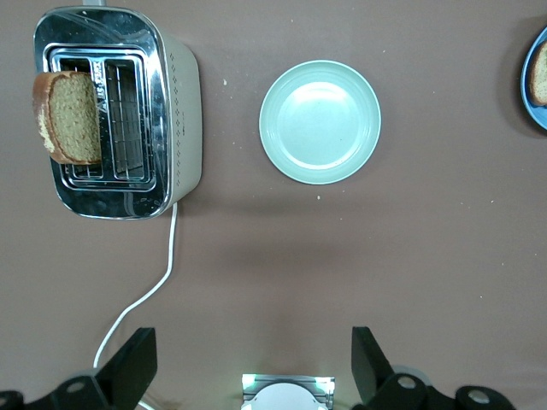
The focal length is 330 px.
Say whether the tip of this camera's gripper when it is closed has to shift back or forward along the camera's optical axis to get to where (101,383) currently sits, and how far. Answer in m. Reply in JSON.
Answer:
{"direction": "back", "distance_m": 0.054}

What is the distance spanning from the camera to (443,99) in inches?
21.79

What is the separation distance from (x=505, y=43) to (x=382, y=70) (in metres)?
0.199

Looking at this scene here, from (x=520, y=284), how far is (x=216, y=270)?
23.29 inches

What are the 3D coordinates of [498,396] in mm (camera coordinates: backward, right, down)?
(-93, 63, 53)

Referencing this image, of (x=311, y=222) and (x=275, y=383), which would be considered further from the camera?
(x=275, y=383)

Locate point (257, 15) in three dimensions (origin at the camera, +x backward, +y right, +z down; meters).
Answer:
(-0.524, -0.030, -0.307)

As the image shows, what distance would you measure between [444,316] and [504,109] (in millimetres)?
401

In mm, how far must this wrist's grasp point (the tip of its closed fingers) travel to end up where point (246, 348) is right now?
572

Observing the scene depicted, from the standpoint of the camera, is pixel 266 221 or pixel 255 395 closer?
pixel 266 221

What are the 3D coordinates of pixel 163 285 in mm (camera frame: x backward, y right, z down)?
(-651, -222, 152)

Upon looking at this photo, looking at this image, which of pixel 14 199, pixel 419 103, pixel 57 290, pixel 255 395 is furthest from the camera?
pixel 255 395

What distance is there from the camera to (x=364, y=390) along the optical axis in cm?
12.8

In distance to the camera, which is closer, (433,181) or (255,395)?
(433,181)

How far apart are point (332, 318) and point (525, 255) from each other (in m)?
0.386

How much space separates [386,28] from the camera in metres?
0.527

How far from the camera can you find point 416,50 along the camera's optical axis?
53.4cm

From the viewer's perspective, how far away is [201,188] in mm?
598

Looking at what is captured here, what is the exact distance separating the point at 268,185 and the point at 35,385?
2.230 feet

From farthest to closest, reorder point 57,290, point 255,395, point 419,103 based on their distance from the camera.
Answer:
point 255,395 > point 57,290 > point 419,103

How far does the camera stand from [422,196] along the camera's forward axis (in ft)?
1.958

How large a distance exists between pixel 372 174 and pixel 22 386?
2.832 ft

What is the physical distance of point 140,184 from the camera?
1.355ft

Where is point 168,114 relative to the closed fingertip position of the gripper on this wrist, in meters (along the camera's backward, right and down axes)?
(-0.234, -0.120, -0.176)

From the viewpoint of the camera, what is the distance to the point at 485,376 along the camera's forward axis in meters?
0.693

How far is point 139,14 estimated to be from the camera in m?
0.366

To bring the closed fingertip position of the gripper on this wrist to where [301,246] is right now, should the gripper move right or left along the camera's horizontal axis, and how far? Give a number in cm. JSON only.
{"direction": "right", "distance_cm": 5.7}
